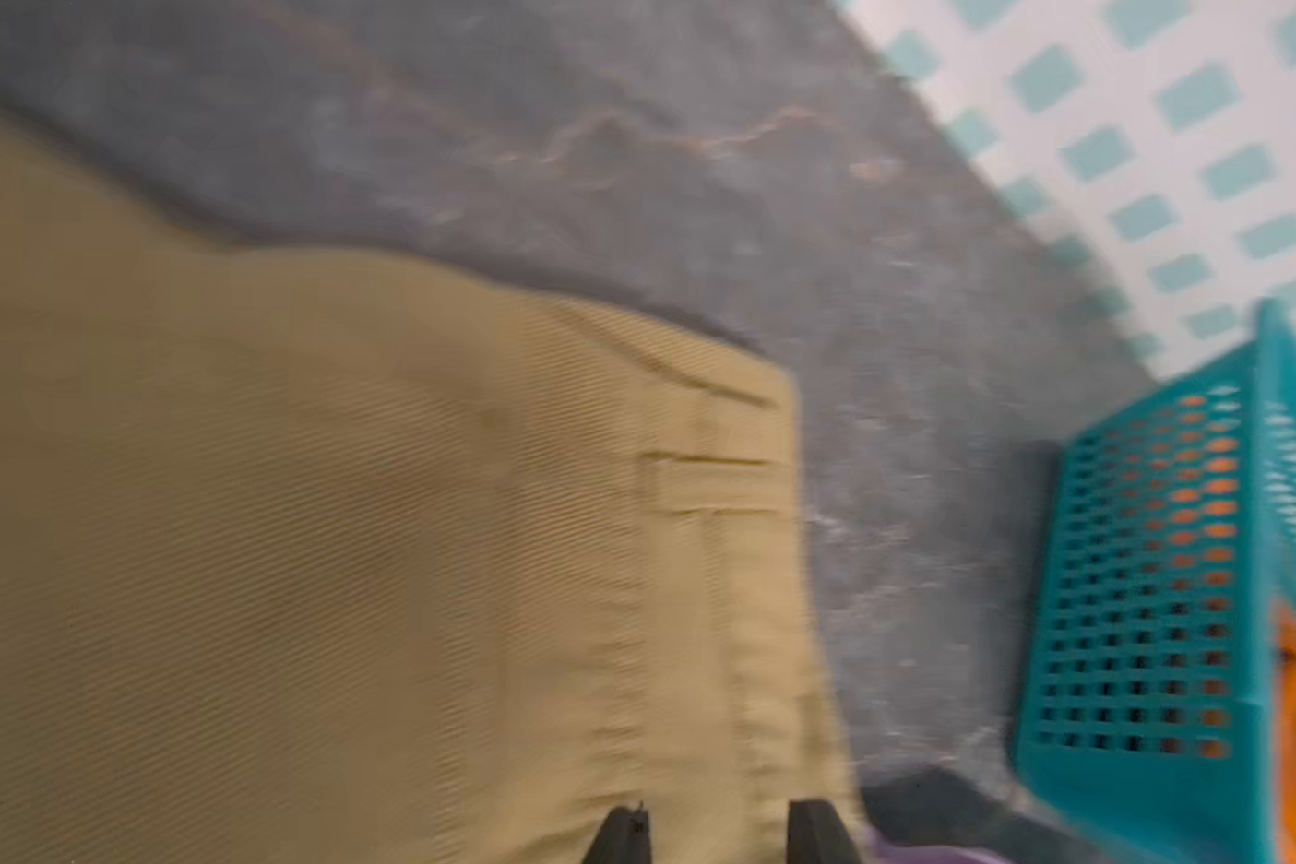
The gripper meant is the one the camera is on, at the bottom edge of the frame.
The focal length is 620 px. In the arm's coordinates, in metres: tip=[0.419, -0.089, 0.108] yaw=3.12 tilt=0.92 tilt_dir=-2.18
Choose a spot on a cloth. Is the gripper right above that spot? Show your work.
Cloth: pixel (311, 576)
Where the gripper would land: (540, 781)
Offset right in the image ≈ -0.053 m
Offset up in the image ≈ 0.043 m
Image right, in the arm's axes = (cos(yaw), sin(yaw)) = (cos(3.12), sin(3.12)) = (-1.000, 0.022)
Image up, in the arm's axes = (-sin(yaw), cos(yaw)) = (-0.022, -1.000)
Move = offset right × image right + offset up × image up = -0.053 × (-1.000, 0.022) + 0.043 × (-0.022, -1.000) = (0.052, -0.044) m
New position = tip + move = (0.419, -0.089) + (0.052, -0.044) = (0.471, -0.133) m
Length of the move = √(0.052² + (-0.044)²) = 0.068 m
Lined up (within 0.02 m)? 0.068 ≥ 0.02, so no
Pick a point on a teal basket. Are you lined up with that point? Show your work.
Teal basket: pixel (1215, 512)
Where the gripper would land: (540, 781)
Offset right in the image ≈ 0.267 m
Offset up in the image ≈ 0.084 m
Image right, in the arm's axes = (cos(yaw), sin(yaw)) = (cos(3.12), sin(3.12)) = (-1.000, 0.022)
Image up, in the arm's axes = (-sin(yaw), cos(yaw)) = (-0.022, -1.000)
Move = offset right × image right + offset up × image up = 0.267 × (-1.000, 0.022) + 0.084 × (-0.022, -1.000) = (-0.269, -0.078) m
New position = tip + move = (0.419, -0.089) + (-0.269, -0.078) = (0.150, -0.167) m
Length of the move = √((-0.269)² + (-0.078)²) = 0.280 m
Lined up (within 0.02 m)? 0.280 ≥ 0.02, so no
